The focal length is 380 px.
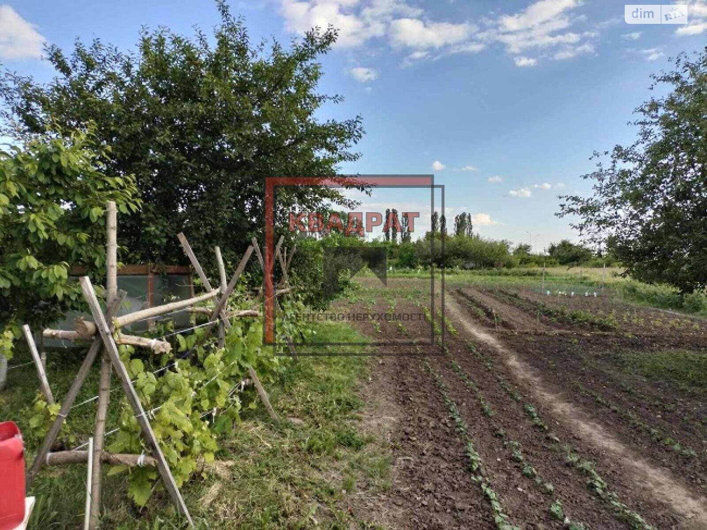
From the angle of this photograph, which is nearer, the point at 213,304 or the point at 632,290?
the point at 213,304

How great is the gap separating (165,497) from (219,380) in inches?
31.0

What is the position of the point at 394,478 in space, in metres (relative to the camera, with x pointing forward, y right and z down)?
(3.14, 0.34, 1.75)

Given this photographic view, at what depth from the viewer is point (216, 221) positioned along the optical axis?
17.5 ft

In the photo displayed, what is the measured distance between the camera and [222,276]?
3.65 metres

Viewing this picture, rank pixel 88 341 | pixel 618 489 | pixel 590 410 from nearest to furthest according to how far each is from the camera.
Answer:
1. pixel 88 341
2. pixel 618 489
3. pixel 590 410

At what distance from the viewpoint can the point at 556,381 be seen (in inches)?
226

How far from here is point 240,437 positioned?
11.3 ft

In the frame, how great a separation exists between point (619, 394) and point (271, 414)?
464cm

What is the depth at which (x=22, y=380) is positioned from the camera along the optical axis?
4.68 m

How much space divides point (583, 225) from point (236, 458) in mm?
6700

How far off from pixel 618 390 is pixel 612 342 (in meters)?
3.30

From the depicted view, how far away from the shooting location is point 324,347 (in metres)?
6.84

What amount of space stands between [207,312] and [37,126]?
4.33 meters

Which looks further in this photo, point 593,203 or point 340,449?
point 593,203

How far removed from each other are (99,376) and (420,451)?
4.19 meters

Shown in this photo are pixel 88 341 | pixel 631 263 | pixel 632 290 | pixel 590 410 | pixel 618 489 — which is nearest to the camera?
pixel 88 341

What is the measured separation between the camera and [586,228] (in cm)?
684

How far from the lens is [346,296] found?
30.1 ft

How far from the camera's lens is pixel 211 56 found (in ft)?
18.9

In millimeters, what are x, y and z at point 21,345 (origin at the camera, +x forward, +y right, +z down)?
(5906, -5144, 1249)

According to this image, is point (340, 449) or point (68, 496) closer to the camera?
point (68, 496)

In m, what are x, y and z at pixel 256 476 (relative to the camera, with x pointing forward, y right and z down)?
(2.89, -0.74, 1.60)
